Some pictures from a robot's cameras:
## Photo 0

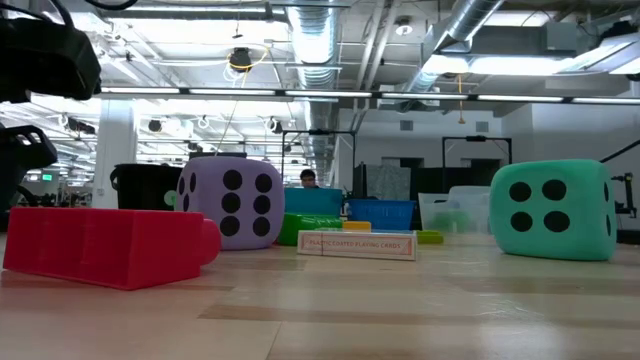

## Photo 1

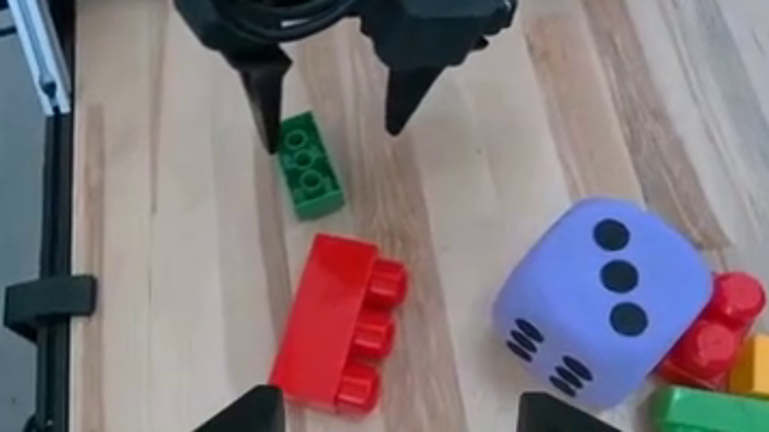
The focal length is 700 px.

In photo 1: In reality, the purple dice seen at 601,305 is 7.7 cm wide.
